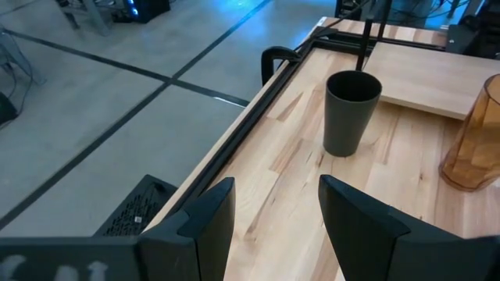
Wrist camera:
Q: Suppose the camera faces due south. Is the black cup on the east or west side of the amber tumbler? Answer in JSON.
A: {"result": "east"}
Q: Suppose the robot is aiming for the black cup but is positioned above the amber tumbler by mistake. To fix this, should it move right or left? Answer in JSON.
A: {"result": "left"}
